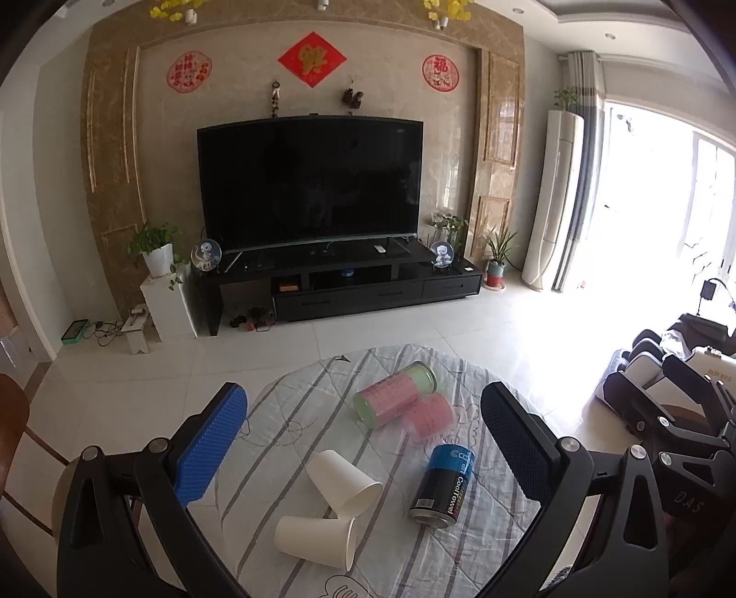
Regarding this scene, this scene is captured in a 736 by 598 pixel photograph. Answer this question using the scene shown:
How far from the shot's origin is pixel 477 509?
0.985 feet

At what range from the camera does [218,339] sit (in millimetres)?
1697

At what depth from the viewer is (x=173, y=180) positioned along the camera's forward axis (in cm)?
144.9

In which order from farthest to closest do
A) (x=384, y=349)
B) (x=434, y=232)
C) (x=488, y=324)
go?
(x=434, y=232) → (x=488, y=324) → (x=384, y=349)

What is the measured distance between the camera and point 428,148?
1.856m

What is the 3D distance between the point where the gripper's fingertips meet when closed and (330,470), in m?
0.261

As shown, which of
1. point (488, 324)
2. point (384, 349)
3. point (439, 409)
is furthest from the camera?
point (488, 324)

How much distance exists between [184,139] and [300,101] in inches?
31.51

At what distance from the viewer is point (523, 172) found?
2.091m

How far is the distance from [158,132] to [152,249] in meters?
0.810

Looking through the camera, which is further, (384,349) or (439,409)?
(384,349)

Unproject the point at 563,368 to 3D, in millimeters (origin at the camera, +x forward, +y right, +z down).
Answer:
(1493, 1337, 434)

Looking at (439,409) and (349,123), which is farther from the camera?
(349,123)

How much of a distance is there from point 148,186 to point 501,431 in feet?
7.041

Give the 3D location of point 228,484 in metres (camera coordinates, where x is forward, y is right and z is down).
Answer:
(0.324, -0.198, 0.271)

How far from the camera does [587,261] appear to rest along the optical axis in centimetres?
227.6

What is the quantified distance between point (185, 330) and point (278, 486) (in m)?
1.685

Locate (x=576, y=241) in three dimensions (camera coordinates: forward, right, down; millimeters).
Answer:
(2104, 2073, -591)

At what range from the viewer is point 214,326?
1.729 m

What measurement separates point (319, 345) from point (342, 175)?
1066mm

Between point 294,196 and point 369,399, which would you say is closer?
point 369,399

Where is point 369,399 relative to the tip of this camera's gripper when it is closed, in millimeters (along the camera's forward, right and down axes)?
(284, 13, 112)

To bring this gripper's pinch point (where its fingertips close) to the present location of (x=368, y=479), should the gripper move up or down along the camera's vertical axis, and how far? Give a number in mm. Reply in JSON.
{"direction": "down", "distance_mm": 184}

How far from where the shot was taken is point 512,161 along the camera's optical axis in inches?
77.47

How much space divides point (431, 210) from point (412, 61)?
3.977 ft

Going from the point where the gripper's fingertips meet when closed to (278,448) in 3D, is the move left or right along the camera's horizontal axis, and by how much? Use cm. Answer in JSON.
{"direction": "left", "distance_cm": 13.0}

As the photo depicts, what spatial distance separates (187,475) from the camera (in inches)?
2.38
